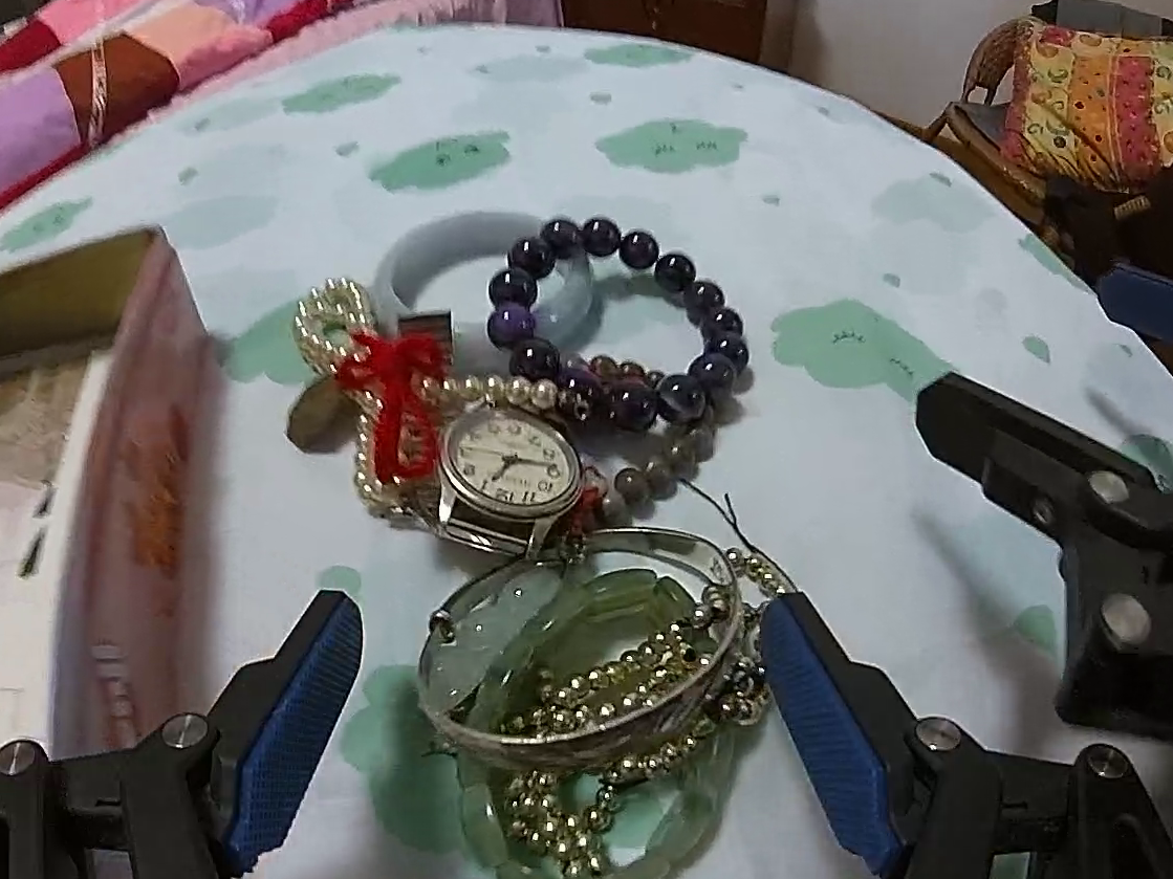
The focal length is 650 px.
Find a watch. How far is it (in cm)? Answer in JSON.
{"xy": [507, 466], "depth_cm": 14.9}
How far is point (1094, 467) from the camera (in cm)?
7.8
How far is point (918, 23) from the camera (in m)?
1.276
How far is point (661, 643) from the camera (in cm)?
12.4
